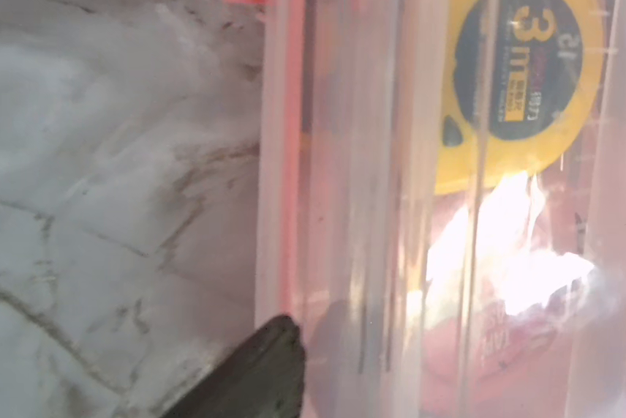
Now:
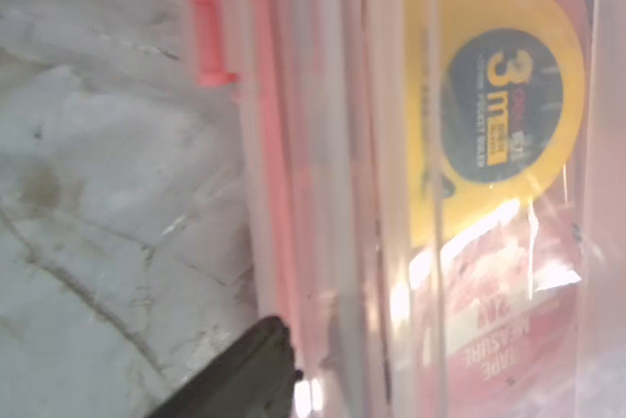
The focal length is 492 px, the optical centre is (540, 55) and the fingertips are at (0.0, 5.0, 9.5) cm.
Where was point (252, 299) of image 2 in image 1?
[188, 268]
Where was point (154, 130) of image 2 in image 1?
[33, 81]
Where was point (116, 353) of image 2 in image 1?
[19, 338]
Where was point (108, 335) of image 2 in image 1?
[6, 318]
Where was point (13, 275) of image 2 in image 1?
out of view
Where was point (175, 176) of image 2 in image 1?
[66, 133]
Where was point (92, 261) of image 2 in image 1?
out of view
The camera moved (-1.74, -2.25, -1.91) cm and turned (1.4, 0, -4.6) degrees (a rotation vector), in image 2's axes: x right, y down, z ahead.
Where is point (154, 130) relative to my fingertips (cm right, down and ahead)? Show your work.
In image 1: (33, 81)
Lens distortion: small
Corrected for the turn = (33, 81) rotated by (-1.4, 0, 4.6) degrees = (32, 52)
Disparity in x = 32 - 154 = -122 px
Pixels from centre = 32 - 540 = -508 px
Depth = (focal length · move right - pixels from centre · move ahead) / disparity = (492 · (-1.74) - (-508) · (-1.91)) / (-122) = (-856.08 - 970.28) / (-122) = -1826.36 / (-122) = 15.0 cm
Right of the camera ≈ -11.8 cm
Down from the camera ≈ 2.1 cm
Offset = (right, down, depth) - fingertips = (-11.8, 2.1, 15.0) - (0.0, 5.0, 9.5) = (-11.8, -2.9, 5.5) cm
Between the fingers? no
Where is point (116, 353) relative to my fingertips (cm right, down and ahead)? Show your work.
In image 1: (19, 338)
Lens distortion: small
Corrected for the turn = (19, 338) rotated by (-1.4, 0, 4.6) degrees = (-10, 311)
Disparity in x = -10 - 116 = -126 px
Pixels from centre = -10 - 540 = -550 px
Depth = (focal length · move right - pixels from centre · move ahead) / disparity = (492 · (-1.74) - (-550) · (-1.91)) / (-126) = (-856.08 - 1050.5) / (-126) = -1906.58 / (-126) = 15.1 cm
Right of the camera ≈ -13.0 cm
Down from the camera ≈ 8.5 cm
Offset = (right, down, depth) - fingertips = (-13.0, 8.5, 15.1) - (0.0, 5.0, 9.5) = (-13.0, 3.5, 5.6) cm
Between the fingers? no
